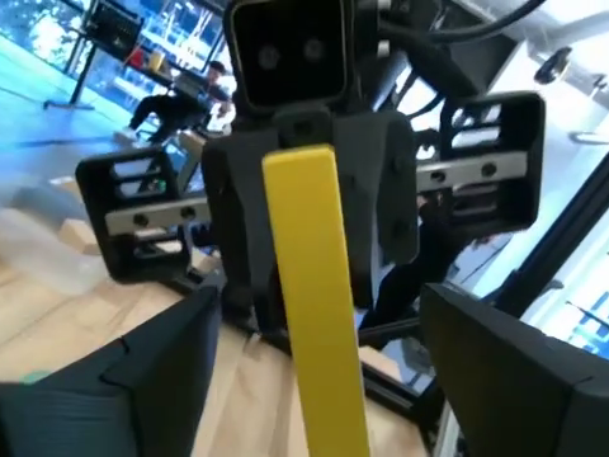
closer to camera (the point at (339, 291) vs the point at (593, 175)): The point at (339, 291).
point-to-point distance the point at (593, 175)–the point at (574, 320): 4352 mm.
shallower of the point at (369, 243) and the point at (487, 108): The point at (369, 243).
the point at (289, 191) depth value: 86 mm.
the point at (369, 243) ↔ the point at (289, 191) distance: 34 mm.
